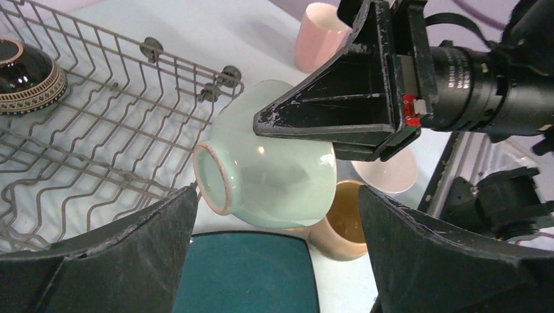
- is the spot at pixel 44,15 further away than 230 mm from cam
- yes
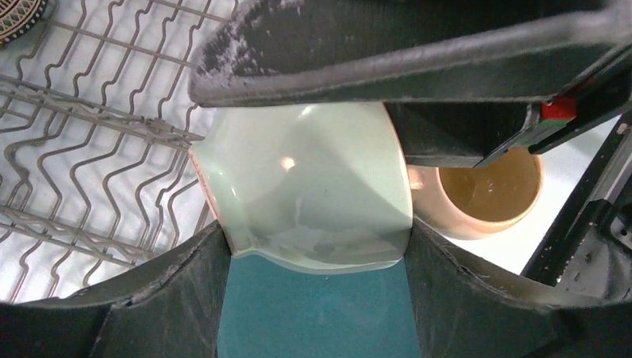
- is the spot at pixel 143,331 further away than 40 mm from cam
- yes
